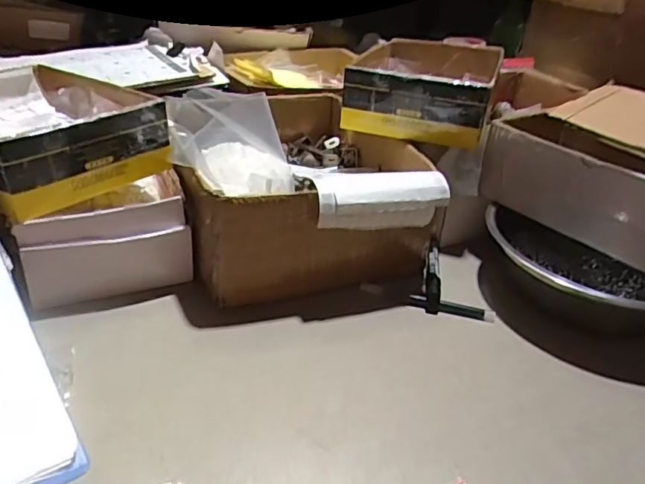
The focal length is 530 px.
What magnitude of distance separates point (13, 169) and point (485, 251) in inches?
20.52

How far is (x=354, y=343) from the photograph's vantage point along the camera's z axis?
0.504 meters

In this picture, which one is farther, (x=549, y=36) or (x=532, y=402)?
(x=549, y=36)

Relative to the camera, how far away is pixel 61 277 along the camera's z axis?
0.516 m

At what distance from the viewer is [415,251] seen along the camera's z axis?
2.022 feet

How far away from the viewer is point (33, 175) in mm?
466

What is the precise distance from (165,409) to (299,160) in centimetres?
45.2

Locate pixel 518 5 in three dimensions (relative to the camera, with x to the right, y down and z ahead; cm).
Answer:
(63.1, -76.0, 170.0)

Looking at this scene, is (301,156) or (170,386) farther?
(301,156)

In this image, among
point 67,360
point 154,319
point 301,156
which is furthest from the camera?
point 301,156

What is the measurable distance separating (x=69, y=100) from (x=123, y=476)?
0.478m

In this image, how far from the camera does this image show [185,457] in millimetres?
377

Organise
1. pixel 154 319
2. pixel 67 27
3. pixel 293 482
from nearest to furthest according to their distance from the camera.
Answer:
1. pixel 293 482
2. pixel 154 319
3. pixel 67 27

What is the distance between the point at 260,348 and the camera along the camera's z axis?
488 mm

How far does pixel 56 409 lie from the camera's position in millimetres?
309

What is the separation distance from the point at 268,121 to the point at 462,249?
0.318 metres

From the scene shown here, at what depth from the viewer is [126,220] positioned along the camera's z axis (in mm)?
514

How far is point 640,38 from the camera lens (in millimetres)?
733

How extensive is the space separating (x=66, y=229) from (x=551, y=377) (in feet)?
1.538

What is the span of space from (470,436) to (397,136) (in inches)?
15.24

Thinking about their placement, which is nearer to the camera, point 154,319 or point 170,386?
point 170,386

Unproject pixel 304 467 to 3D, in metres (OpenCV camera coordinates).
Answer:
(-0.013, 0.161, 0.376)

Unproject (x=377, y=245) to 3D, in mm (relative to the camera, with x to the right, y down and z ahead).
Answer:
(61, 4, 587)
